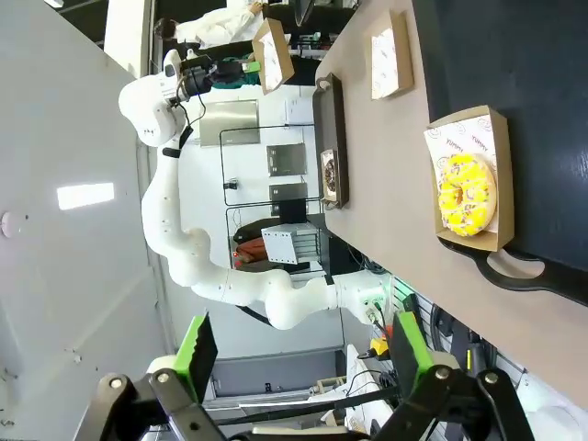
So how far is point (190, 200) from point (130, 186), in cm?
roughly 87.2 cm
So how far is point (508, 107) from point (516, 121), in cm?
roughly 1.8 cm
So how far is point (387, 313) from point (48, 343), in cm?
roughly 200.7 cm
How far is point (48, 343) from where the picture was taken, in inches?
roughly 63.5 in
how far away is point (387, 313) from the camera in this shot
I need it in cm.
roughly 100.6 cm
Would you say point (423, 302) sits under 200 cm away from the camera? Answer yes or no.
yes
